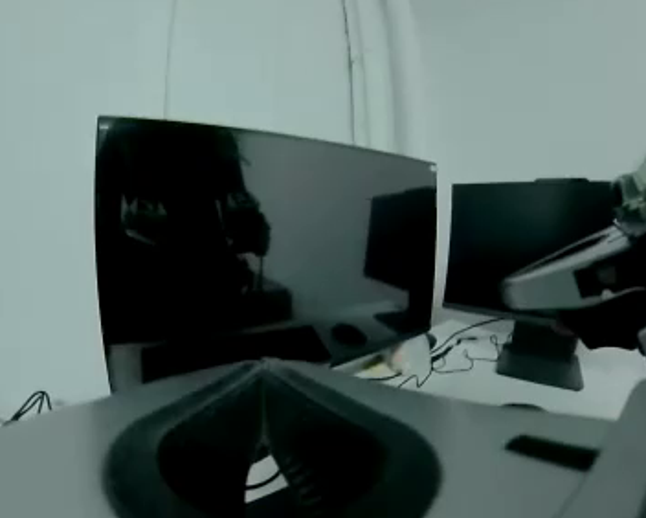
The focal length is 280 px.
**Question:** closer to camera: the point at column 456, row 333 or the point at column 30, row 30?
A. the point at column 30, row 30
B. the point at column 456, row 333
**Answer:** A.

**Question:** Depth ordering question: the point at column 221, row 105 in front of the point at column 37, row 324 relative to the camera?
A. No
B. Yes
**Answer:** A.

**Question:** Of the point at column 257, row 212 and the point at column 199, row 28, which lies nearer to the camera?
A. the point at column 257, row 212
B. the point at column 199, row 28
**Answer:** A.

**Question:** Estimate how far from the lens the point at column 43, row 405 is.
A. 12.6 inches
B. 8.7 inches
**Answer:** A.

**Question:** Could you work out the distance between the point at column 30, row 30 and the point at column 43, row 405?
A. 28.6 inches
B. 15.2 inches
C. 8.1 inches
D. 4.3 inches
**Answer:** A.

**Question:** How far is the point at column 199, row 28 located from the point at column 221, row 105?
A. 7.6 inches
B. 11.8 inches
**Answer:** A.

**Question:** Can you estimate how far the point at column 257, row 212 is from the point at column 37, row 324?
A. 12.6 inches
B. 18.1 inches
**Answer:** B.

